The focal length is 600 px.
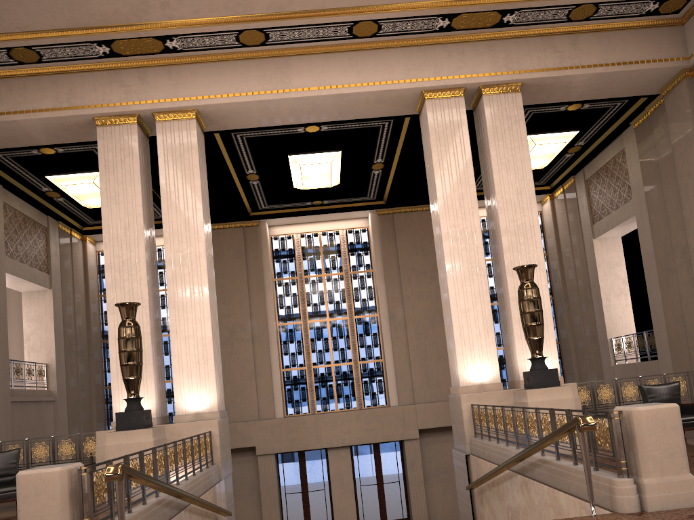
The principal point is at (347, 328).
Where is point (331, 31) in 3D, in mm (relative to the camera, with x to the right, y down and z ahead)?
(-268, -5009, 10061)

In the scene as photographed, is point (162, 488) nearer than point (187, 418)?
Yes

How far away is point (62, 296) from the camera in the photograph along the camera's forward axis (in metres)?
15.3

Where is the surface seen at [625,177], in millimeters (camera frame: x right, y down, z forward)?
(6346, -3433, 13586)

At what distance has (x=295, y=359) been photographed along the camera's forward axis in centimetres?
1737

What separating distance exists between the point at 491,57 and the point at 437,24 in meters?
1.15

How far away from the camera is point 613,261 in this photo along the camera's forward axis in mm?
15305

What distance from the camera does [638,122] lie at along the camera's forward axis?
1270cm

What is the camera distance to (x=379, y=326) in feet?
57.5

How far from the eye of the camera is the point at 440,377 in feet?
55.0

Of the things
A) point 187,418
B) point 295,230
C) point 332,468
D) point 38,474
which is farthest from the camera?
point 295,230

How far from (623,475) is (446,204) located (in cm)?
647

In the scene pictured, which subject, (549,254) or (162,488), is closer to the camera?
(162,488)

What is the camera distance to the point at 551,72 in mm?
10555

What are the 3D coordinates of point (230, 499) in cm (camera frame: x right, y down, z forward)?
(-197, 289, 1007)

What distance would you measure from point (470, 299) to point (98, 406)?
1138cm

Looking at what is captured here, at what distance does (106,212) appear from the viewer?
1021 cm

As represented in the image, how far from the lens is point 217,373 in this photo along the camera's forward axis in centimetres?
1021

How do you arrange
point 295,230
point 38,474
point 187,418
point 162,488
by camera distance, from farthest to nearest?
1. point 295,230
2. point 187,418
3. point 162,488
4. point 38,474

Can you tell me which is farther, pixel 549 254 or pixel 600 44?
pixel 549 254

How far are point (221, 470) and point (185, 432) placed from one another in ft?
2.75

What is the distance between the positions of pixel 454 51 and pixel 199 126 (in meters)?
4.73

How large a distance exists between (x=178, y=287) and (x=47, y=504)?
5.94 meters
